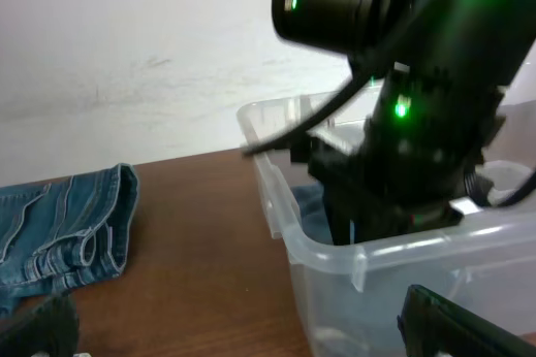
The forward distance from the fingertips along the gripper's axis to the container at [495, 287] is 86 millimetres.
Relative to the end effector, the container falls on the right.
To grasp the blue cloth at [16, 241], the jaws have to slide left.
